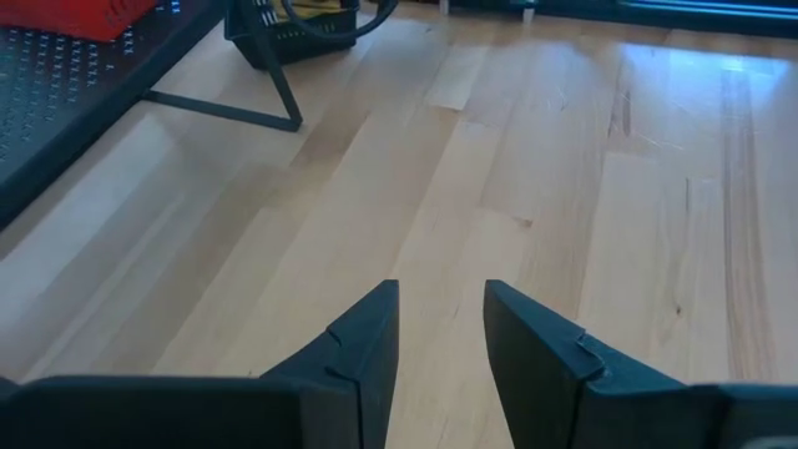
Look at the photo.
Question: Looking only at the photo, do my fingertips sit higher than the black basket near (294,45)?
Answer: no

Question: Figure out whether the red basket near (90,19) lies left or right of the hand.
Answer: left

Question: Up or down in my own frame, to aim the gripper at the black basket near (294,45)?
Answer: up

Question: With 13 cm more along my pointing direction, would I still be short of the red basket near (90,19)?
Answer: yes

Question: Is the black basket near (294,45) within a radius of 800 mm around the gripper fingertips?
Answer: yes

